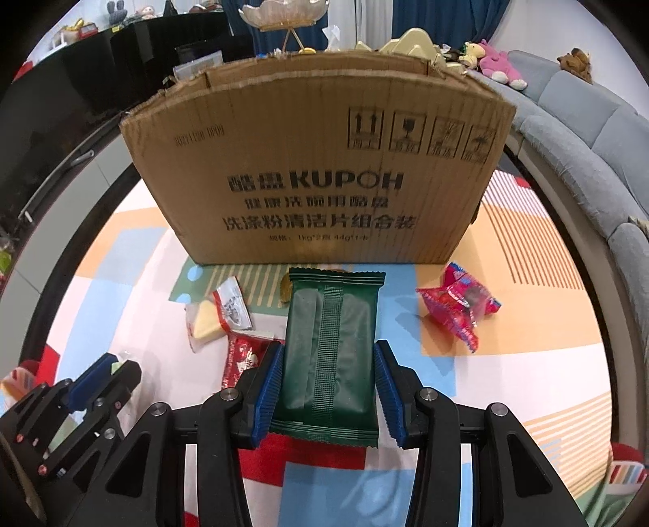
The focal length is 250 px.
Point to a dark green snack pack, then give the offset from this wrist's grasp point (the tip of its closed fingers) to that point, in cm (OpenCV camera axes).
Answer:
[330, 349], offset (0.0, -0.3, -1.5)

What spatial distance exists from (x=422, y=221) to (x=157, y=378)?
23.5 cm

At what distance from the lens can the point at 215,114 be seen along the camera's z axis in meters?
0.095

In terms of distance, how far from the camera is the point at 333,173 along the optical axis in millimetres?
130

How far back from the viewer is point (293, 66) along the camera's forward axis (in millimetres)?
173

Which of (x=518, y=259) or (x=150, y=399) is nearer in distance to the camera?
(x=150, y=399)

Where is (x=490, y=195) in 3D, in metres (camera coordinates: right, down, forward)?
(0.215, -0.111, 0.268)

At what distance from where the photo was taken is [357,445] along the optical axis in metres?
0.095

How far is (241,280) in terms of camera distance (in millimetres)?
204

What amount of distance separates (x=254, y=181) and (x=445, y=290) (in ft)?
0.454

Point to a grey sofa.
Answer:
(587,134)

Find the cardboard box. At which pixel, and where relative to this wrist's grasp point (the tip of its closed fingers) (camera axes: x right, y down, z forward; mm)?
(320, 171), offset (-5, -96, 0)

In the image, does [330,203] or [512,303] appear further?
[512,303]

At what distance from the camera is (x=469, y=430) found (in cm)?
6.1

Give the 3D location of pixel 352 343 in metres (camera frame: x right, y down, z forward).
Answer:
(0.011, 0.031, 0.115)

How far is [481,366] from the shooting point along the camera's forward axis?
0.154 metres

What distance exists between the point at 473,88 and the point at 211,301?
0.225 metres

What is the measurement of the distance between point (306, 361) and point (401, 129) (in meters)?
0.122

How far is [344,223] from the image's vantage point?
16.6 cm

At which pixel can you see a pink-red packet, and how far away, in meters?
(458, 309), 0.145 meters

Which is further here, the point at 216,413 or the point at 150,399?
the point at 150,399
